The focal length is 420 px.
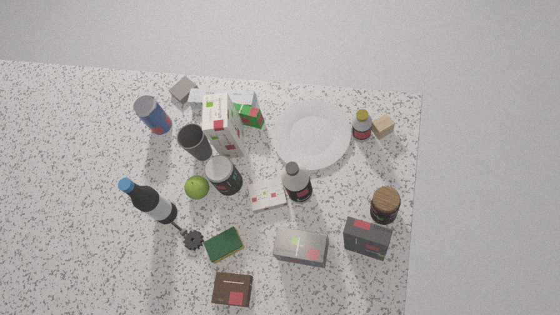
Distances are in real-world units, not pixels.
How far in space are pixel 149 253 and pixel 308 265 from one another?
0.417 m

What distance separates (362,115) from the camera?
102.1 centimetres

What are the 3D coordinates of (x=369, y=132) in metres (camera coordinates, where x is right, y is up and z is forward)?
(0.233, 0.064, 1.078)

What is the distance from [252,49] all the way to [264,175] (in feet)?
3.911

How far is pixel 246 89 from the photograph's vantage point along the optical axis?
1240mm

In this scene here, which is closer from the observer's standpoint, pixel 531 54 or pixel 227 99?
pixel 227 99

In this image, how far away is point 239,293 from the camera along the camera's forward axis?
976 millimetres

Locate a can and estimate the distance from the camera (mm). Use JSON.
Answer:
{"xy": [152, 114], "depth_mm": 1128}

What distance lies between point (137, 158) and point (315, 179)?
0.524 metres

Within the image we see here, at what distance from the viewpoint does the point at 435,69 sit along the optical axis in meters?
1.921

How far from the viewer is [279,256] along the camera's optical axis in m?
0.963

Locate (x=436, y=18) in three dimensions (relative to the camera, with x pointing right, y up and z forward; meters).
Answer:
(0.767, 0.681, 2.034)

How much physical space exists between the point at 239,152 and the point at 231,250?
0.867ft

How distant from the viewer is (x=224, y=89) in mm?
1205

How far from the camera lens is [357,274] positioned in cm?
97.6

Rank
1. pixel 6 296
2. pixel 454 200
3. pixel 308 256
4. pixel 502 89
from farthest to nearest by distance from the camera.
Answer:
pixel 502 89, pixel 454 200, pixel 6 296, pixel 308 256

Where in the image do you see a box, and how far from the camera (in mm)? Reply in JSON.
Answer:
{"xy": [232, 289], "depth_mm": 982}

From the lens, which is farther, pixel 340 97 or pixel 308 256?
pixel 340 97

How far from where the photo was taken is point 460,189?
168.0 centimetres

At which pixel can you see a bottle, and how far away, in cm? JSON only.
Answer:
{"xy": [297, 182], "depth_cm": 95.4}
